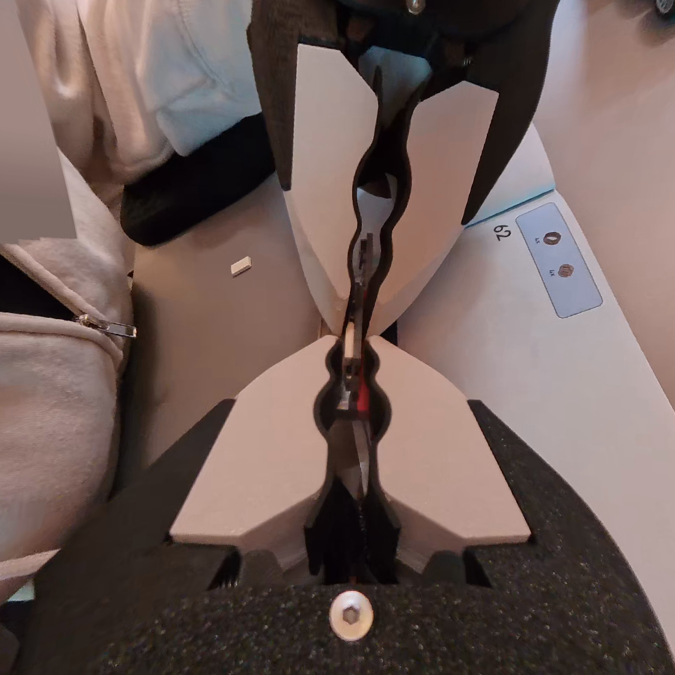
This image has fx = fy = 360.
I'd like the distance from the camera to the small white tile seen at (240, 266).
about 265 millimetres
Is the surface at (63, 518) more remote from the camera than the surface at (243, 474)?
yes
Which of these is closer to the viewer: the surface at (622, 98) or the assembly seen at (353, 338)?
the assembly seen at (353, 338)
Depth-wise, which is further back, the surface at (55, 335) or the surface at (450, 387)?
the surface at (55, 335)
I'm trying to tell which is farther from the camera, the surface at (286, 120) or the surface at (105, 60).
the surface at (105, 60)
